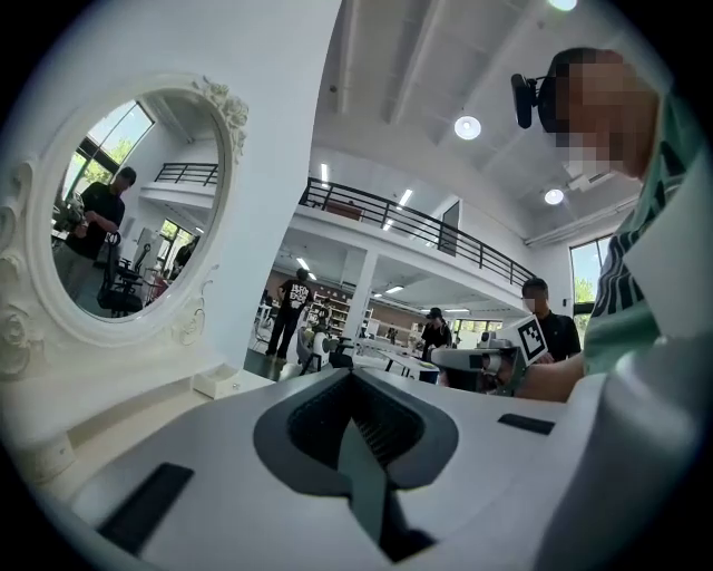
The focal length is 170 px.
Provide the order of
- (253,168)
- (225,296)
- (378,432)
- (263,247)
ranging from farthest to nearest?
(263,247)
(225,296)
(253,168)
(378,432)

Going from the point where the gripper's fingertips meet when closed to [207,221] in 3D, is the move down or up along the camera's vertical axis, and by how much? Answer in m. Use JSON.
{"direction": "up", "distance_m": 0.265}

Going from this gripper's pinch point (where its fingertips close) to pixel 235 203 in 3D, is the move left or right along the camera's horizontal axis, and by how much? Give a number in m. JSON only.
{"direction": "left", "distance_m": 0.426}

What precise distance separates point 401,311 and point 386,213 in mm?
3810

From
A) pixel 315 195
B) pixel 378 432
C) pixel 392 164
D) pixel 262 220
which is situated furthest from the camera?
pixel 392 164

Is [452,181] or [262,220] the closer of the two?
[262,220]

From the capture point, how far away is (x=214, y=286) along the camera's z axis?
505mm

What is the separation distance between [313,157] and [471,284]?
520.2cm

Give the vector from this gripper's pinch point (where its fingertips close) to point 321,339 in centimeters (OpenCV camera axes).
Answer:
(-39.1, 55.6, 170.1)

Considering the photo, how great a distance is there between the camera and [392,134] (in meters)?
3.333

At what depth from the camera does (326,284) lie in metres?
5.718

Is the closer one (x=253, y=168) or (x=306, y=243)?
(x=253, y=168)

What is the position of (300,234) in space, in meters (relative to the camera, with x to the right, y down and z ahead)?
(-1.089, -0.994, 3.142)

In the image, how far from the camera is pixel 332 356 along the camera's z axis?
2.258 meters

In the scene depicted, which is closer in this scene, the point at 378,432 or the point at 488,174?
the point at 378,432

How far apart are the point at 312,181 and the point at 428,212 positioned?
11.689 feet

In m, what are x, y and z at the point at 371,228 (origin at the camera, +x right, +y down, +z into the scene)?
(0.294, -1.061, 3.014)

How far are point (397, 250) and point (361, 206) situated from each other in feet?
3.913

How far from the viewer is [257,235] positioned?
737 mm

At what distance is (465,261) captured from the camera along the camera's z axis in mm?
3240

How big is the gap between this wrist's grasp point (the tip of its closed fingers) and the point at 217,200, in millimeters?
645

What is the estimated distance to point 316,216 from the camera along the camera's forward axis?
2.899 m

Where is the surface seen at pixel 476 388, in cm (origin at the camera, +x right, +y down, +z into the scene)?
(18.6, 16.0, 20.2)

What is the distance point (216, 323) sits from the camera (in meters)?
0.569

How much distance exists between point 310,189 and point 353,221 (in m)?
1.250

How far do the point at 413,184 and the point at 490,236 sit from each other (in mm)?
2791

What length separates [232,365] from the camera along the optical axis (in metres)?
0.782
